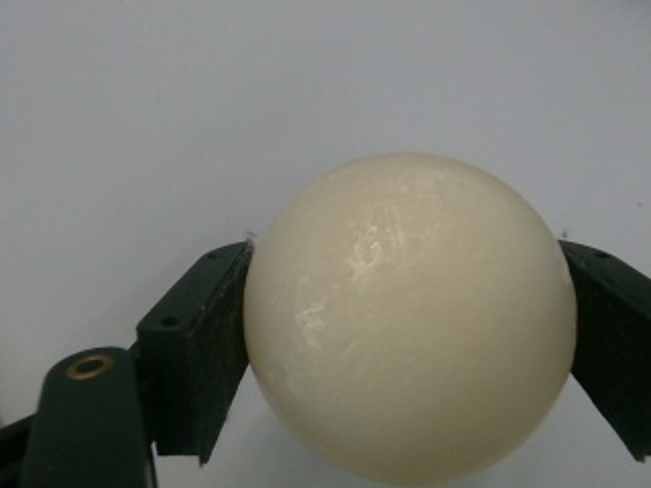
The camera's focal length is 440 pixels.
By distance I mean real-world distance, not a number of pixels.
### Tell me how far it is between the point at column 186, row 230 and the point at column 586, row 155.
I'd say 177 mm.

### the depth at the point at column 434, row 33?
Maybe 223 mm.

### Which is at less depth: the point at column 143, row 360 or the point at column 544, row 123?
Looks like the point at column 143, row 360.

### Measure the straight-line distance from the point at column 143, row 360 to the point at column 265, row 108.
I'd say 163 mm.

### Range to the point at column 186, row 230?
Roughly 187 mm.

### what depth is the point at column 586, row 155 at
Its depth is about 189 mm.

